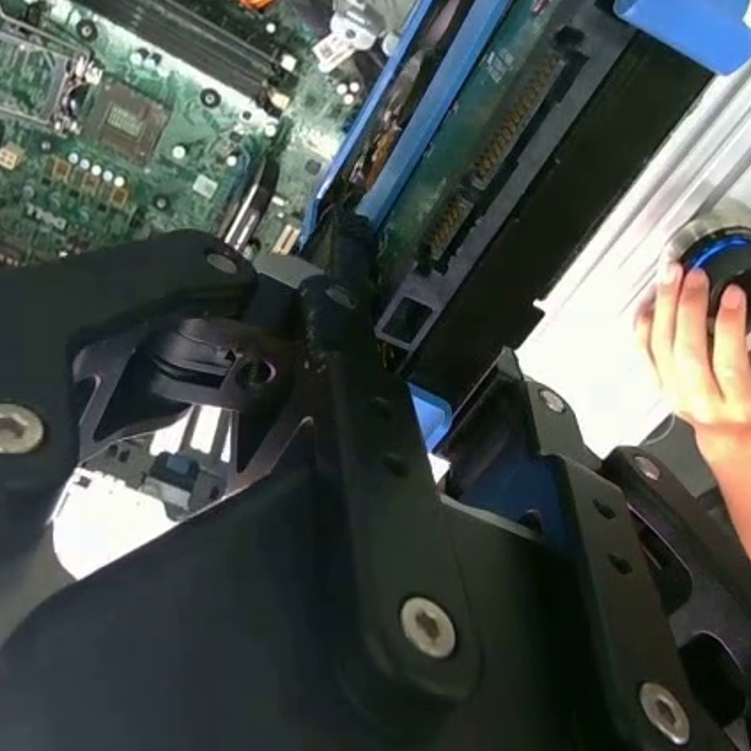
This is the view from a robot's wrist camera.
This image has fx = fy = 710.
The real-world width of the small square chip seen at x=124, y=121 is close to 42 mm.
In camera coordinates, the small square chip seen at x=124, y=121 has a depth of 412 mm.
